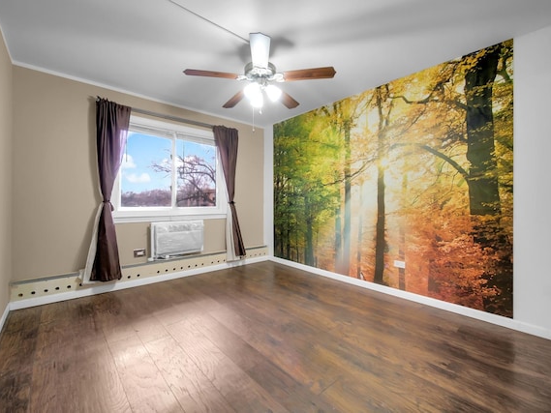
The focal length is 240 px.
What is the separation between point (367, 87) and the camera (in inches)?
120

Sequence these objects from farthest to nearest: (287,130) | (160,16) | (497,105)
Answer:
(287,130)
(497,105)
(160,16)

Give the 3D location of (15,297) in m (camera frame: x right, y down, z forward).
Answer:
(-2.64, 0.92, 2.27)

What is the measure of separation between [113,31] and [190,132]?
1.68 metres

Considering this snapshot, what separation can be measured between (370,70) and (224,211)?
283cm

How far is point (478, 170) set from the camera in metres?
2.32

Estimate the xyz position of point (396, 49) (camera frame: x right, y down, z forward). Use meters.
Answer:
(1.15, -1.50, 2.31)

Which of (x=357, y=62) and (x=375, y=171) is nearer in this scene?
(x=357, y=62)

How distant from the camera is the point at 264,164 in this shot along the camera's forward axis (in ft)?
15.0

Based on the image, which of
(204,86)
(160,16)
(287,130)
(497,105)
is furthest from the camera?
(287,130)

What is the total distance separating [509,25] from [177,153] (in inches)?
149

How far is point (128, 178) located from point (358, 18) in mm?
3090

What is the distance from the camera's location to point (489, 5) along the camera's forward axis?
1.81 meters

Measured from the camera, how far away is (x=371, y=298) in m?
2.80

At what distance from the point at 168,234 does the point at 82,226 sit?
0.97 meters

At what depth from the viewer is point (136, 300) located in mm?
2606

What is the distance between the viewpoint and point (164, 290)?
9.55ft

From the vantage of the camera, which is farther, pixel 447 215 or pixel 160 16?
pixel 447 215

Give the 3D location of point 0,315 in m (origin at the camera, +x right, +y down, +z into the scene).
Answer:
(-2.34, 0.93, 1.89)

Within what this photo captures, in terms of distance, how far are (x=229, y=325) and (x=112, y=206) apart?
6.87 ft

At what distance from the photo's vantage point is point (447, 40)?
2.19 m

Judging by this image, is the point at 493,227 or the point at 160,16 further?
the point at 493,227

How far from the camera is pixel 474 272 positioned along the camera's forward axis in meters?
2.34
